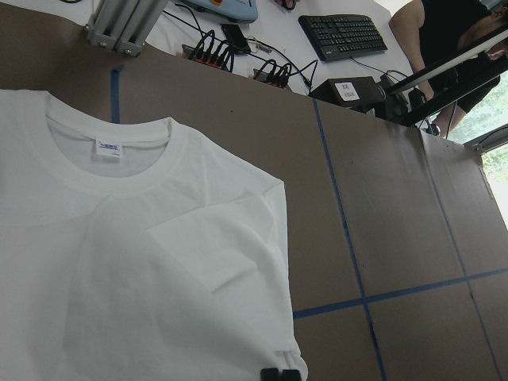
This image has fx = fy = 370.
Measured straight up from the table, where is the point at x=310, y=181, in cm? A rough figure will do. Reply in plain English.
Its height is 0 centimetres.
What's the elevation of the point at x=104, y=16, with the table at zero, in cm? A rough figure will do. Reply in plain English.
It's 5 centimetres up.
